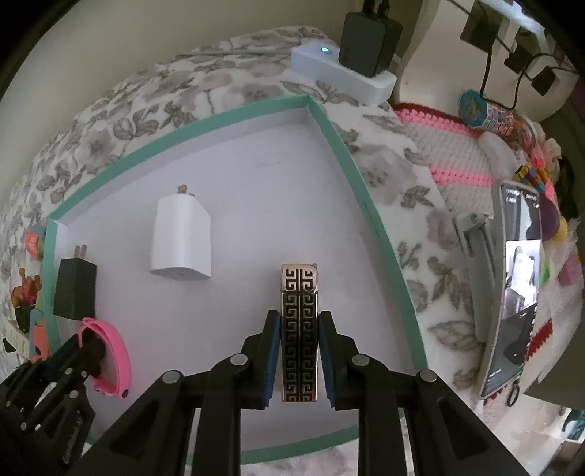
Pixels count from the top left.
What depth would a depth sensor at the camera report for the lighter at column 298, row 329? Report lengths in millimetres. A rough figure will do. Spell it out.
one hundred sixteen millimetres
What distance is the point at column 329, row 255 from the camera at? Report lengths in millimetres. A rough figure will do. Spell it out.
one hundred forty-three millimetres
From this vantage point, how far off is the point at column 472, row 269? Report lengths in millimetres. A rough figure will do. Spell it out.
one hundred forty-five millimetres
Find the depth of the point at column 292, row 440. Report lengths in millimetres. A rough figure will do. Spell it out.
one hundred fifteen millimetres
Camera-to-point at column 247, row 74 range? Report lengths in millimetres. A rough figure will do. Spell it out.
one hundred ninety-two millimetres
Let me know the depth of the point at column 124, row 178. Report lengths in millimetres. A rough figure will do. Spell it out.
one hundred forty-nine millimetres
